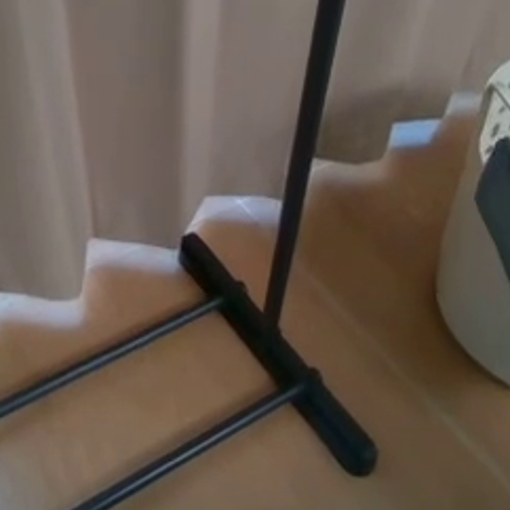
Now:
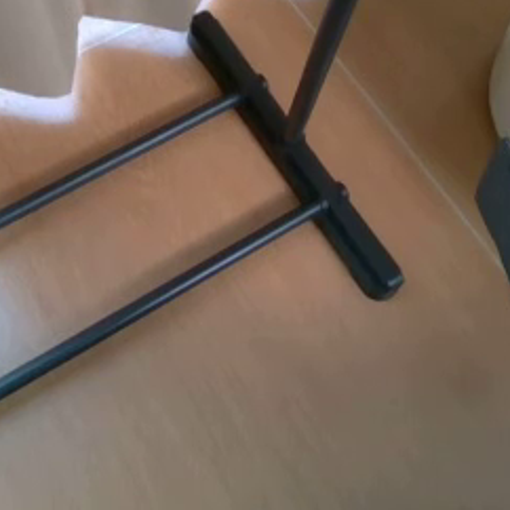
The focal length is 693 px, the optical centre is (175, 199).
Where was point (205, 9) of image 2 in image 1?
[192, 232]
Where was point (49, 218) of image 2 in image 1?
[57, 404]
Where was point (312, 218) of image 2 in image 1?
[291, 400]
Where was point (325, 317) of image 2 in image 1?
[310, 490]
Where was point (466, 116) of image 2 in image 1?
[419, 314]
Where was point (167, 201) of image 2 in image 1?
[162, 388]
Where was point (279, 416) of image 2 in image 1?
out of view
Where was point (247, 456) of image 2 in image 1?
out of view
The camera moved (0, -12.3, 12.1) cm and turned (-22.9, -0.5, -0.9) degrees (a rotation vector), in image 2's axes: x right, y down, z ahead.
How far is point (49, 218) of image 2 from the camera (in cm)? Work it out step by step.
Match in image 1: (57, 404)
Lens distortion: small
Without the rotation = (57, 404) rotated by (22.9, 0.5, 0.9) degrees = (66, 119)
Parallax in y = 119 − 218 = -99 px
Pixels from centre = 119 − 199 = -80 px
Depth = (focal length × move down − pixels from centre × move ahead) ÷ parallax = (693 × (-12.3) − (-80) × 12.1) ÷ (-99) = (-8523.9 − (-968)) ÷ (-99) = -7555.9 ÷ (-99) = 76.3 cm
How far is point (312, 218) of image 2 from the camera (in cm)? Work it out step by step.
Match in image 1: (291, 400)
Lens distortion: small
Without the rotation = (291, 400) rotated by (22.9, 0.5, 0.9) degrees = (292, 119)
Parallax in y = 119 − 218 = -99 px
Pixels from centre = 119 − 199 = -80 px
Depth = (focal length × move down − pixels from centre × move ahead) ÷ parallax = (693 × (-12.3) − (-80) × 12.1) ÷ (-99) = (-8523.9 − (-968)) ÷ (-99) = -7555.9 ÷ (-99) = 76.3 cm
